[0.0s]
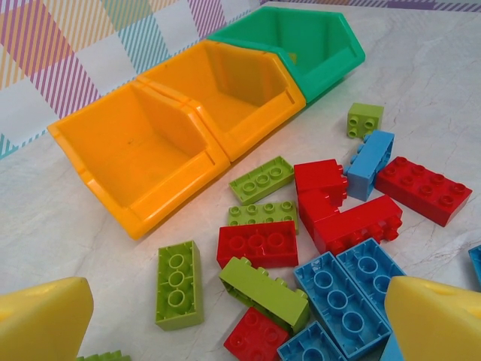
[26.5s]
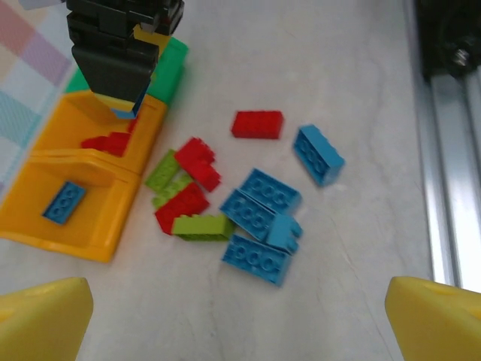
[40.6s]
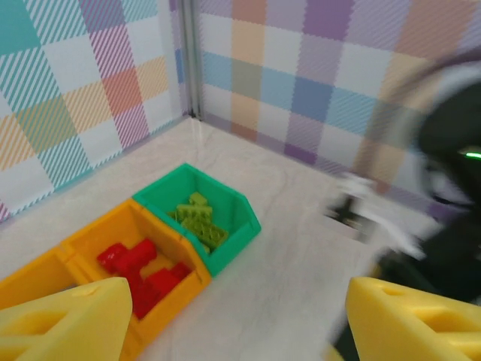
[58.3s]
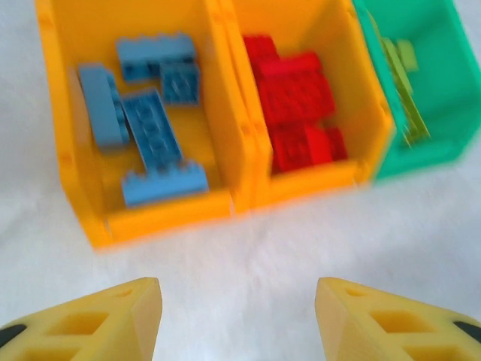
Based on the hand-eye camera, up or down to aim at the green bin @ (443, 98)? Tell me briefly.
Up, in the image.
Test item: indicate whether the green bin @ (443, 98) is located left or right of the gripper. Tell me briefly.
Right, as far as I can tell.
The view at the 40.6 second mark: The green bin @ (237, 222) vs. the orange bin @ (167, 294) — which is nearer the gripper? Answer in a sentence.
The closer one is the orange bin.
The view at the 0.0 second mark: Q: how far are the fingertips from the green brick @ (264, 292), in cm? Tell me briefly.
Around 12 centimetres to the green brick @ (264, 292).
